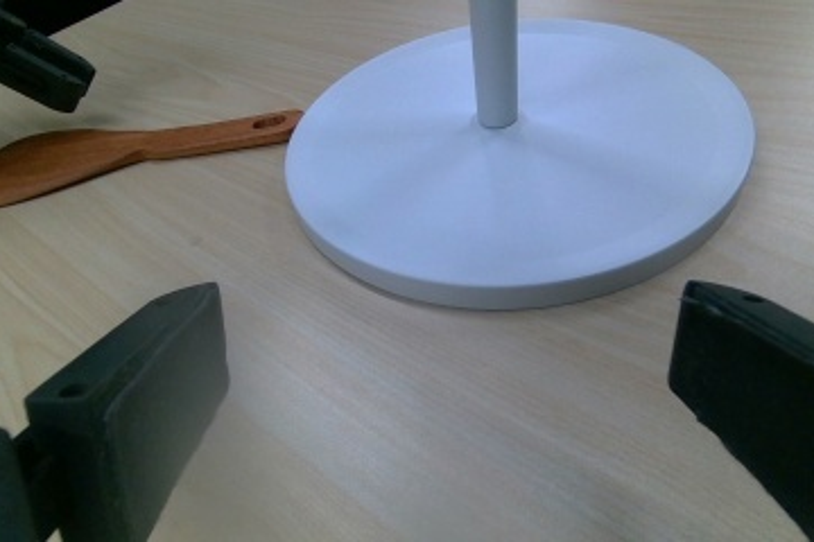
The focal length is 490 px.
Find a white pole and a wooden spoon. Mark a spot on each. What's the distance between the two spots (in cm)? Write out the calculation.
White pole: pixel (494, 95), depth ≈ 21.7 cm
Wooden spoon: pixel (50, 161), depth ≈ 29.1 cm
Difference in the image plane ≈ 25.1 cm
Depth difference = 29.1 − 21.7 = 7.4 cm
Total distance = √(difference in the image plane² + depth difference²) = √(25.1² + 7.4²) = 26.2 cm
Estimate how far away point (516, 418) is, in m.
0.147
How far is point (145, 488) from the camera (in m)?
0.064
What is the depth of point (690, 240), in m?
0.169
